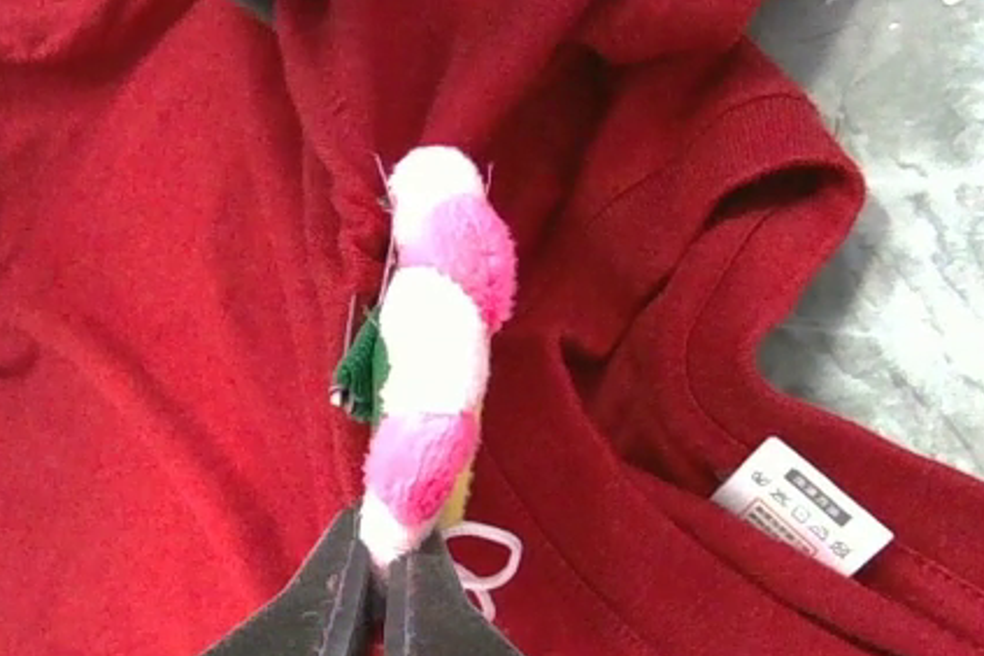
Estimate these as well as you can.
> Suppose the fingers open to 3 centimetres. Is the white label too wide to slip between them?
no
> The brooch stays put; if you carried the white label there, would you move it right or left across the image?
left
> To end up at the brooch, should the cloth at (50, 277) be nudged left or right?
right
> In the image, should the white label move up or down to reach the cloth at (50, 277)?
up
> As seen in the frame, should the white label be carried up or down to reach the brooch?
up
